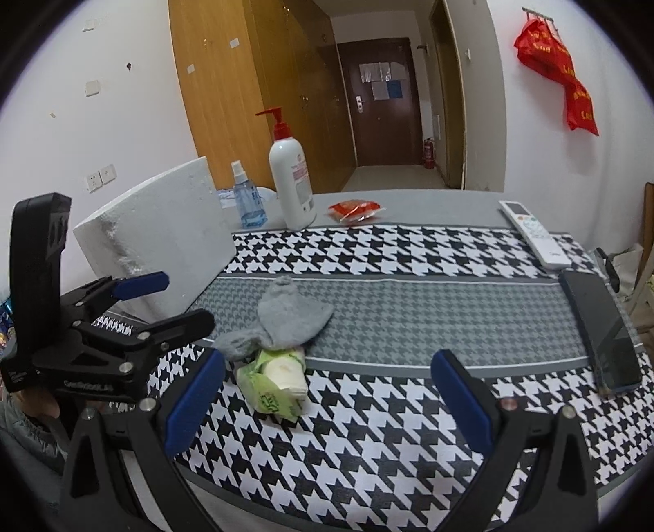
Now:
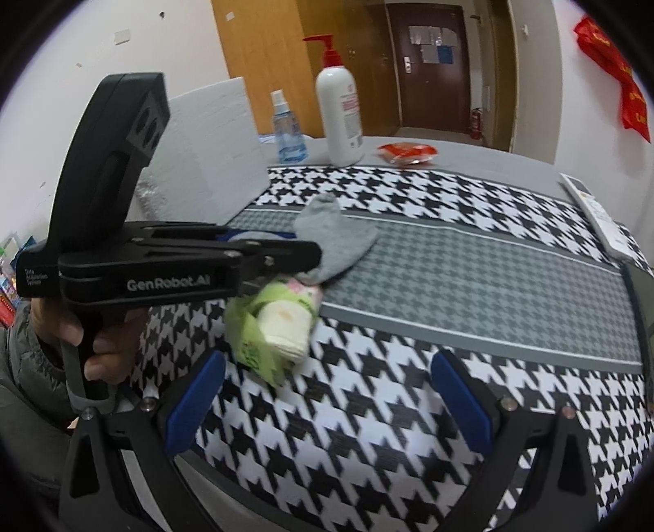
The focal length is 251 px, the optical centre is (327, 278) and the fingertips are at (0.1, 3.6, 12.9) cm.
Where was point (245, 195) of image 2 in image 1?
[216, 264]
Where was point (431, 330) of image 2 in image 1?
[395, 367]
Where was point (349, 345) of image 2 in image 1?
[342, 389]
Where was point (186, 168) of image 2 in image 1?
[166, 248]
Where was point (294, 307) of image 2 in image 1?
[288, 361]
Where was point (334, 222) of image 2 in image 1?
[293, 303]
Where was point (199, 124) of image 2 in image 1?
[173, 207]
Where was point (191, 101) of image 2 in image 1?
[166, 185]
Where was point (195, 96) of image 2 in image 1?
[168, 180]
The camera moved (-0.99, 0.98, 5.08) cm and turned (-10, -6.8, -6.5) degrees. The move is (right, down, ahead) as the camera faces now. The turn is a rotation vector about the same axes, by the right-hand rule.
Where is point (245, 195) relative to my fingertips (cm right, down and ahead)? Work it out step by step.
In image 1: (216, 264)
Lens distortion: too large to triangulate
Depth by eye ~ 28.4 cm
Right of the camera ~ -10.1 cm
Down from the camera ~ -10.2 cm
From the fingertips = (right, down, depth) - fingertips = (-10.1, -10.2, 28.4) - (0.1, 3.6, 12.9) = (-10.2, -13.8, 15.5) cm
If I closed now, would that point be between the fingertips? no
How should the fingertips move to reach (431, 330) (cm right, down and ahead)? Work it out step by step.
In image 1: (395, 367)
Lens distortion: too large to triangulate
Depth by eye ~ 13.9 cm
Right of the camera ~ 6.2 cm
Down from the camera ~ 3.1 cm
From the fingertips = (right, down, depth) - fingertips = (6.2, 3.1, 13.9) - (0.1, 3.6, 12.9) = (6.1, -0.5, 1.0) cm
If I closed now, would that point be between the fingertips? no
